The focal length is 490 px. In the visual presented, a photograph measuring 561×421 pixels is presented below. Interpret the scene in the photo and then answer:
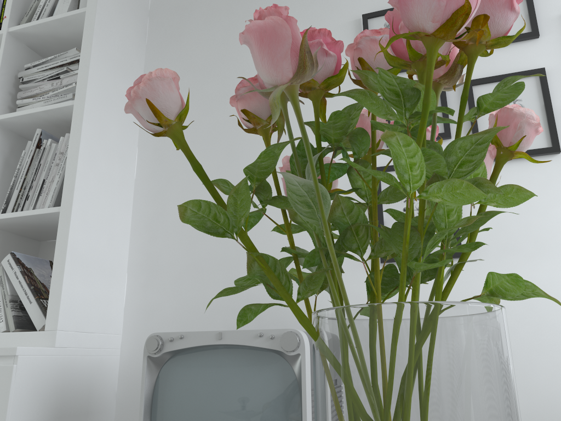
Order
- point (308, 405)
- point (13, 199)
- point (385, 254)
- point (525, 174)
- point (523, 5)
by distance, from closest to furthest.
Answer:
point (385, 254) < point (308, 405) < point (525, 174) < point (523, 5) < point (13, 199)

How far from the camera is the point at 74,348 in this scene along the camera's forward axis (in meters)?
1.46

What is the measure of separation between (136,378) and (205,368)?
1.90ft

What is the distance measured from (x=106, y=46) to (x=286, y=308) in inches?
44.7

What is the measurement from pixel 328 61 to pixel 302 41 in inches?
4.9

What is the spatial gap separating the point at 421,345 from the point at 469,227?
0.12 metres

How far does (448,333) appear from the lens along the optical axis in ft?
1.13

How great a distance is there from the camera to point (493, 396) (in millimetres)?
341

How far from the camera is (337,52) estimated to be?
1.57ft

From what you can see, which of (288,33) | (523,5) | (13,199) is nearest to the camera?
(288,33)

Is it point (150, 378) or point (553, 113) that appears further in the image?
point (553, 113)

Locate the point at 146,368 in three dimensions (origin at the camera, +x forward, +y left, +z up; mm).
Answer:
(1186, 327, -386)

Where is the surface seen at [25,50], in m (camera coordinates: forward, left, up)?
(1.93, 1.01, 0.64)

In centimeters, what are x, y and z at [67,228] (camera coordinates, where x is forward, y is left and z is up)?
(149, 65, -5)

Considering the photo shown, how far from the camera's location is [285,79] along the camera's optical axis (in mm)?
357

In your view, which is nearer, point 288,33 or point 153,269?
point 288,33

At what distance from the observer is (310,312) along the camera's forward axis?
0.45 metres

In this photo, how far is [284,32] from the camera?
0.35m

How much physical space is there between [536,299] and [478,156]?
3.64ft

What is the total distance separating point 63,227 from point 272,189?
0.67 metres

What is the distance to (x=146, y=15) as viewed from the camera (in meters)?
2.05

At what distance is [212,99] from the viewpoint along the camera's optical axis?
1.84m

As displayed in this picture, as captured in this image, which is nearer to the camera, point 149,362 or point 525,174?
point 149,362
